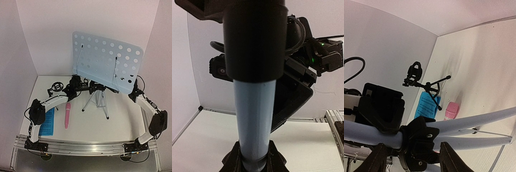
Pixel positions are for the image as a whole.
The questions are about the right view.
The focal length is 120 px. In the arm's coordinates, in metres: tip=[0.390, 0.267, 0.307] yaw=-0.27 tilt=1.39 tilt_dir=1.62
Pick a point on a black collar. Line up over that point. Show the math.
Black collar: at (417, 138)
Going straight down, the gripper lands at: (432, 150)
Gap right in the picture ≈ -0.004 m
Gap up in the picture ≈ 0.012 m
Picture right, in the arm's axes = (cos(yaw), sin(yaw)) = (cos(-0.27), sin(-0.27)) = (0.964, -0.267)
Picture up, in the arm's axes = (-sin(yaw), cos(yaw)) = (0.267, 0.964)
Move = gap right × picture right + gap up × picture up = -0.004 × (0.964, -0.267) + 0.012 × (0.267, 0.964) = (-0.001, 0.013) m
New position = tip + move = (0.390, 0.267) + (-0.001, 0.013) = (0.389, 0.280) m
Length of the move = √((-0.001)² + 0.013²) = 0.013 m
Lined up to begin with (within 0.02 m)? 0.013 < 0.02, so yes
